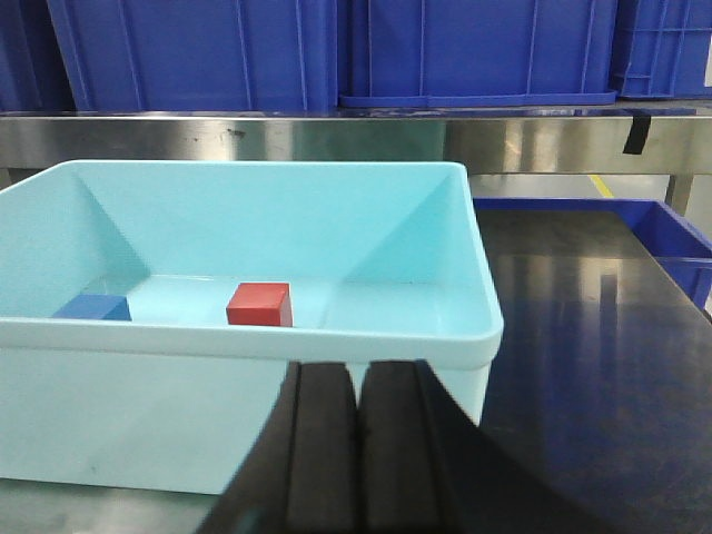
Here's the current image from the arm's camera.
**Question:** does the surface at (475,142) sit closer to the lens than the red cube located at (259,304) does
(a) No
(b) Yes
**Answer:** (a)

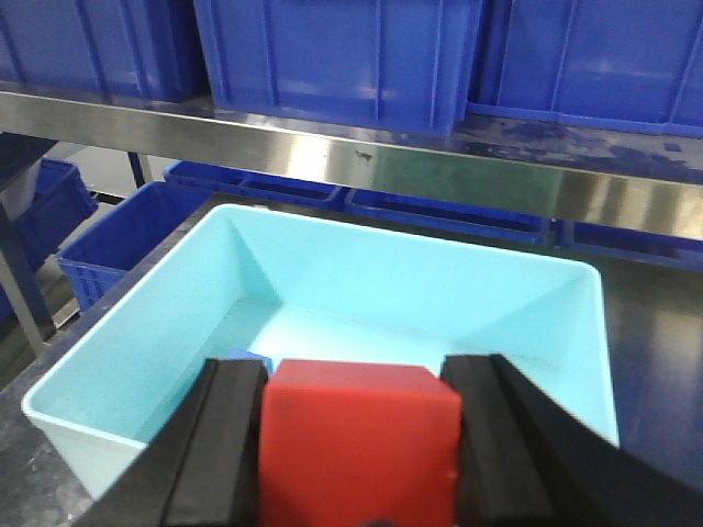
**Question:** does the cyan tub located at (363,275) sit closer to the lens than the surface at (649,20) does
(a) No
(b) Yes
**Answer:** (b)

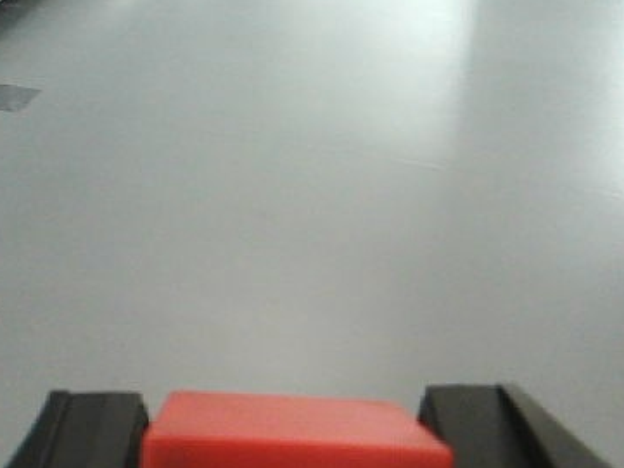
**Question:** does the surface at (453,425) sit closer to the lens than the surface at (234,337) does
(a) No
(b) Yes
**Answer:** (b)

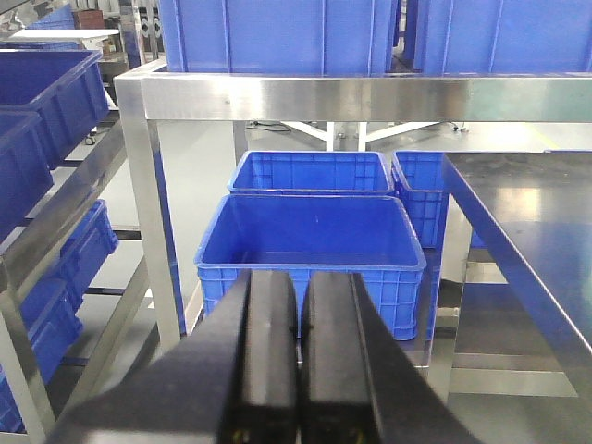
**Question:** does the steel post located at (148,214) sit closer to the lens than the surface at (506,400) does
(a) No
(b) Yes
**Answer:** (b)

